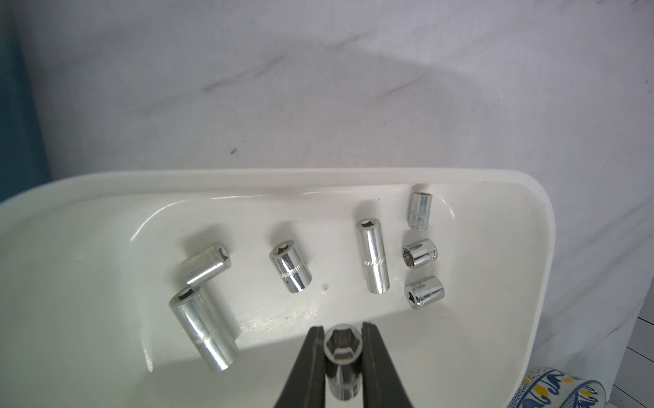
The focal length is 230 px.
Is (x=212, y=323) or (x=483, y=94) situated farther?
(x=483, y=94)

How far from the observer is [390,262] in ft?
0.565

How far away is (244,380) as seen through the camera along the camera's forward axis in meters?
0.155

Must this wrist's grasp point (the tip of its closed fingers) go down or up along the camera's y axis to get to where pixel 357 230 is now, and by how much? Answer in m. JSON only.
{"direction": "up", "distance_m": 0.034}

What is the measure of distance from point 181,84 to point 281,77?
0.048 m

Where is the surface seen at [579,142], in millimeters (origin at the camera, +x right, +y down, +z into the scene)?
(234, -55, 219)

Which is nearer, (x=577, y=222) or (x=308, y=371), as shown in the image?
(x=308, y=371)

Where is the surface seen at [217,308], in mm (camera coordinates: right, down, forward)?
(-71, 59, 137)

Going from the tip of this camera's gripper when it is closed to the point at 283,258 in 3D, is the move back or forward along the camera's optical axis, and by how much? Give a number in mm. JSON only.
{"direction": "forward", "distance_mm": 35}

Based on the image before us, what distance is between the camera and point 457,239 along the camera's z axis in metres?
0.190

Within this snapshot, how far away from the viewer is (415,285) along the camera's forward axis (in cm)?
17.7

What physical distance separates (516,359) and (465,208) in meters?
0.098

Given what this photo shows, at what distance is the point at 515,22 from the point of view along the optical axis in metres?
0.165

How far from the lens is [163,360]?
0.134 m

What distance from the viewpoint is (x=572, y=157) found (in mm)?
220

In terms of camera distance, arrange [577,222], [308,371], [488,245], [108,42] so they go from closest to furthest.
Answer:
[308,371] → [108,42] → [488,245] → [577,222]

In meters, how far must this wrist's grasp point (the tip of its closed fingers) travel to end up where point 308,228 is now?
0.063

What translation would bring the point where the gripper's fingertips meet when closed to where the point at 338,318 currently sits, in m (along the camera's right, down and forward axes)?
(0.002, 0.029, 0.073)

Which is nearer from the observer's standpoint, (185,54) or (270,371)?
(185,54)

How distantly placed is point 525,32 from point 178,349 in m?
0.309

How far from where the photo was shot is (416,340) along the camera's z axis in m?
0.193

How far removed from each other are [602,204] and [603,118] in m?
0.094

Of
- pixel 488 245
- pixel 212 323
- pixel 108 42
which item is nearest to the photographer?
pixel 108 42

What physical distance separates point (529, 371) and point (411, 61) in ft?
1.062

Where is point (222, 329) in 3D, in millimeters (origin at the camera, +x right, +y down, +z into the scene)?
(-66, 69, 134)

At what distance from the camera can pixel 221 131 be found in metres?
0.119

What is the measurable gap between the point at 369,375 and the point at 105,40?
6.27 inches
